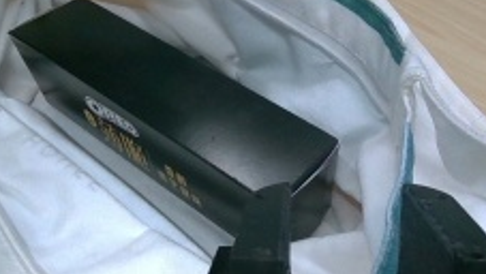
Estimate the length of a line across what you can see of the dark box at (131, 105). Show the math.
Real size ≈ 19.3 cm
Edges: (11, 36), (322, 216)
Size in the image = √((322 - 11)² + (216 - 36)²) = 359 px
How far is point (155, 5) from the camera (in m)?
0.30
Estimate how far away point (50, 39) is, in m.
0.25
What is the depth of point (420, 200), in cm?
9.6
